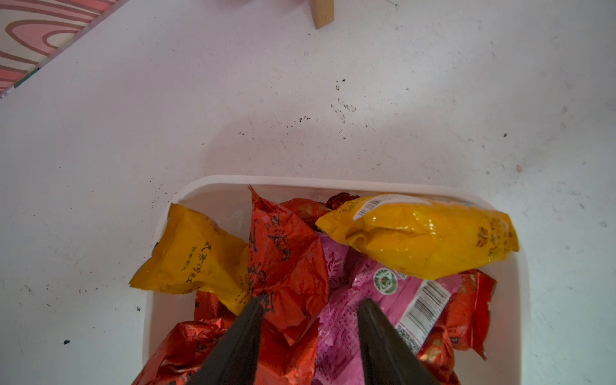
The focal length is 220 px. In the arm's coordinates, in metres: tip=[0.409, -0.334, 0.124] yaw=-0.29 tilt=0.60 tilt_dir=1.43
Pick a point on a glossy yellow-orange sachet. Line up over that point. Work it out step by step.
Glossy yellow-orange sachet: at (416, 239)
Going straight down, the gripper lands at: (313, 291)
Offset right in the image ≈ 0.050 m
Offset up in the image ≈ 0.029 m
Image right, in the arm's axes = (cos(yaw), sin(yaw)) = (cos(-0.29), sin(-0.29)) = (0.958, -0.286)
Image up, in the arm's axes = (-sin(yaw), cos(yaw)) = (0.286, 0.958)
Move = offset right × image right + offset up × image up = 0.050 × (0.958, -0.286) + 0.029 × (0.286, 0.958) = (0.056, 0.013) m
Target = tip + move = (0.409, -0.334) + (0.056, 0.013) = (0.465, -0.321) m
Distance to move = √(0.056² + 0.013²) = 0.057 m
Lined up before the move (within 0.02 m)? 0.057 ≥ 0.02, so no
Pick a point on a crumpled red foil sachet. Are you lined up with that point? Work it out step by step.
Crumpled red foil sachet: at (286, 260)
Going straight down, the gripper lands at: (313, 291)
Offset right in the image ≈ -0.015 m
Offset up in the image ≈ 0.016 m
Image right, in the arm's axes = (cos(yaw), sin(yaw)) = (cos(-0.29), sin(-0.29)) = (0.958, -0.286)
Image up, in the arm's axes = (-sin(yaw), cos(yaw)) = (0.286, 0.958)
Move = offset right × image right + offset up × image up = -0.015 × (0.958, -0.286) + 0.016 × (0.286, 0.958) = (-0.010, 0.020) m
Target = tip + move = (0.409, -0.334) + (-0.010, 0.020) = (0.399, -0.314) m
Distance to move = √((-0.010)² + 0.020²) = 0.022 m
Lined up (within 0.02 m)? 0.022 ≥ 0.02, so no
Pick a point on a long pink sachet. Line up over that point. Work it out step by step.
Long pink sachet: at (387, 289)
Going straight down, the gripper lands at: (313, 291)
Offset right in the image ≈ 0.043 m
Offset up in the image ≈ -0.001 m
Image right, in the arm's axes = (cos(yaw), sin(yaw)) = (cos(-0.29), sin(-0.29)) = (0.958, -0.286)
Image up, in the arm's axes = (-sin(yaw), cos(yaw)) = (0.286, 0.958)
Move = offset right × image right + offset up × image up = 0.043 × (0.958, -0.286) + (-0.001) × (0.286, 0.958) = (0.041, -0.013) m
Target = tip + move = (0.409, -0.334) + (0.041, -0.013) = (0.450, -0.347) m
Distance to move = √(0.041² + (-0.013)²) = 0.043 m
Lined up before the move (within 0.02 m)? 0.043 ≥ 0.02, so no
